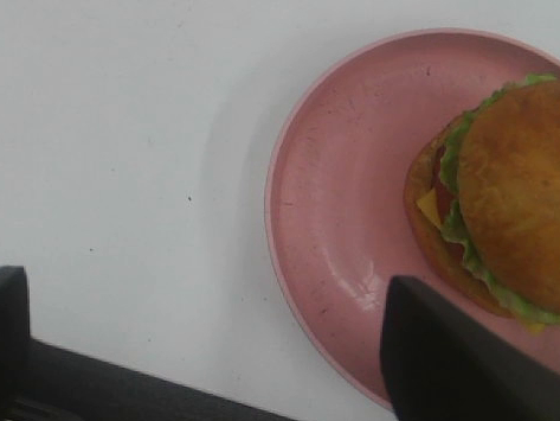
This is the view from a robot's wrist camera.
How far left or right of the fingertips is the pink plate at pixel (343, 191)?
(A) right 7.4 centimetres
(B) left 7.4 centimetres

(A) right 7.4 centimetres

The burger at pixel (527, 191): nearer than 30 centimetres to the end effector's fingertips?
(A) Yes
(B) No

(A) Yes

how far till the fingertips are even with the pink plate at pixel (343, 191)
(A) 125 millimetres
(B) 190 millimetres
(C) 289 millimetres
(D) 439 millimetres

(B) 190 millimetres

